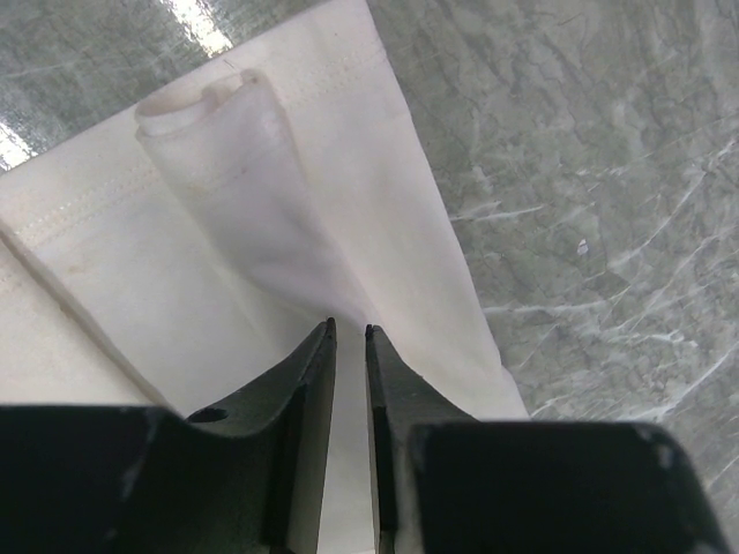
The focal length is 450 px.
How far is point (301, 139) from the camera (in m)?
0.149
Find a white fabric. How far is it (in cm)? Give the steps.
Location: (304, 216)
Edge pixels: (148, 383), (447, 218)
Apparent size = √((447 - 148)² + (383 - 218)²) = 342 px
Real size ≈ 12.5 cm
Distance = focal length × real size / apparent size = 450 × 12.5 / 342 = 16.4 cm
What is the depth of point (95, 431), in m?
0.033
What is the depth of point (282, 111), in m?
0.143
